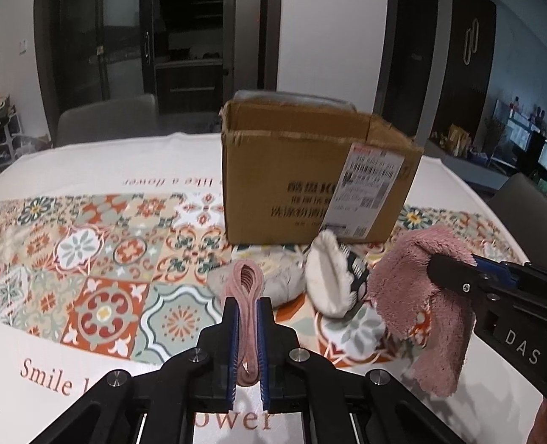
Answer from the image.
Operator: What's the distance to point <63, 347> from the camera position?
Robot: 7.2 in
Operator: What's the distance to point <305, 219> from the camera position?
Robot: 12.4 in
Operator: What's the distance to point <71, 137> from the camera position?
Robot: 23.8 in
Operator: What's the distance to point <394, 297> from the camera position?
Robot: 6.4 in
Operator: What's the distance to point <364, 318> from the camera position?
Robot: 10.3 in
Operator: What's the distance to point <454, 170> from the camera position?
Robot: 80.1 in
